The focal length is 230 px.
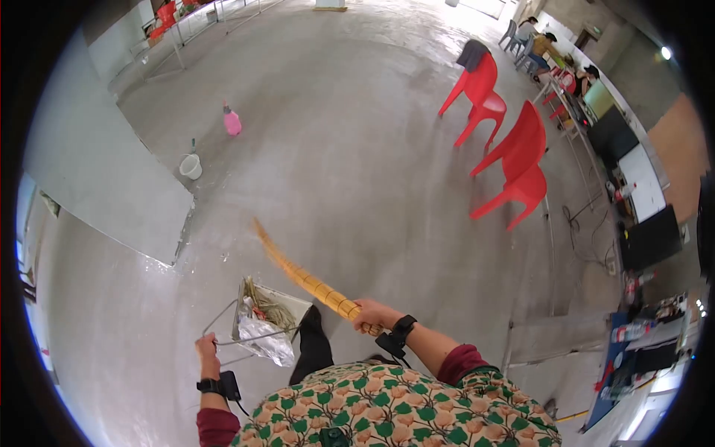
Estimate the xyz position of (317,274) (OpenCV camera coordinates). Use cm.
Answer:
(-26.2, 24.6, 118.5)

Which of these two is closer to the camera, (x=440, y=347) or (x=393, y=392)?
(x=393, y=392)

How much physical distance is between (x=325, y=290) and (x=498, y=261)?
4.259 feet

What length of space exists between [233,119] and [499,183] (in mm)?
2089

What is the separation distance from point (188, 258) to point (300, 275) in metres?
1.092

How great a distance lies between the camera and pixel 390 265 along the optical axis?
4.218ft

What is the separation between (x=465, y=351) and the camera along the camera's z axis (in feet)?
1.068

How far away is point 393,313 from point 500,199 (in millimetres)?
1116

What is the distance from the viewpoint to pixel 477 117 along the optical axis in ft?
4.731

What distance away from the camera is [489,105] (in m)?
1.313

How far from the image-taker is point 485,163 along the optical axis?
4.624 feet

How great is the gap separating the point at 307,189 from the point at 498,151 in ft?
4.141

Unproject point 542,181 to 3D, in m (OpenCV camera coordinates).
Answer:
(1.103, -0.289, 1.102)

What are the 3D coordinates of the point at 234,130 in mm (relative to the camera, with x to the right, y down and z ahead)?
(-1020, -748, 1437)

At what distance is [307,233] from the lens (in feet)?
4.103

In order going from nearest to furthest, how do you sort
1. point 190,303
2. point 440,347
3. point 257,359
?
point 440,347
point 257,359
point 190,303

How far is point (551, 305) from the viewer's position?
4.236ft

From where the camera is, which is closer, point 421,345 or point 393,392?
point 393,392

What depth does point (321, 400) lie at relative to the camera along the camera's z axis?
0.209 m

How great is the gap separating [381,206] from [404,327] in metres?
1.047

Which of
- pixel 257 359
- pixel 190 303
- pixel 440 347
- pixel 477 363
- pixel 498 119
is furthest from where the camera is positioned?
pixel 498 119

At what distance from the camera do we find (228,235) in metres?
1.237

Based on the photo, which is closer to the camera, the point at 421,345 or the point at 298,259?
the point at 421,345
